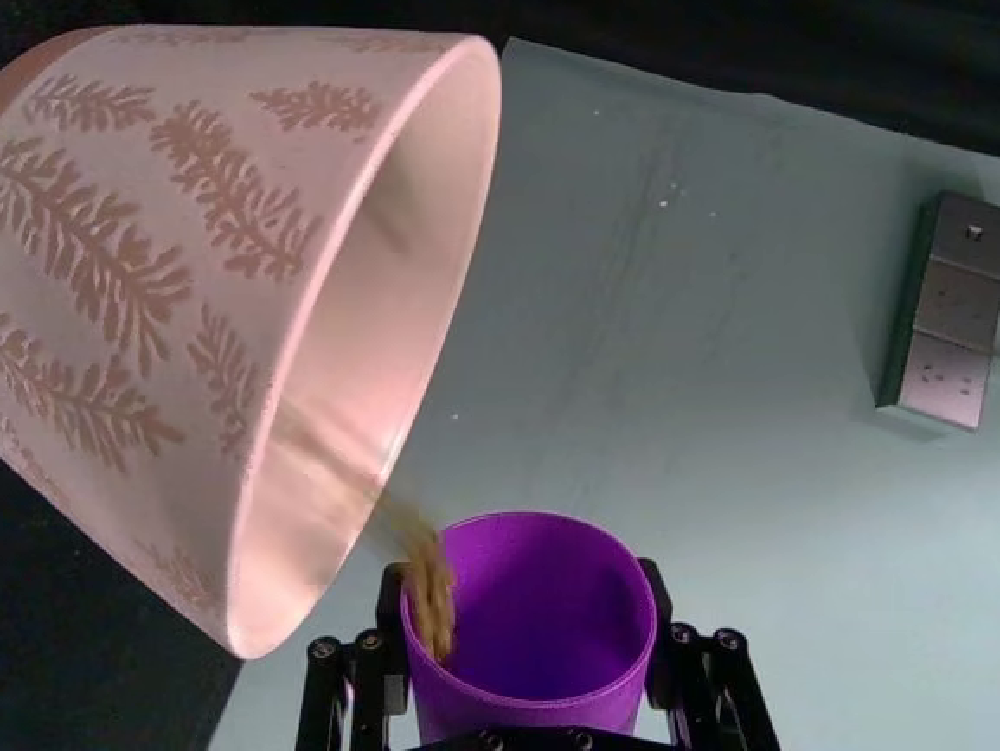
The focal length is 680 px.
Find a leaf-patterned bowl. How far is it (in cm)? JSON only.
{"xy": [199, 236], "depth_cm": 9.5}
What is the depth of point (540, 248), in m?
0.801
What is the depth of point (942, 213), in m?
0.771
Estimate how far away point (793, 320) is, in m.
0.778
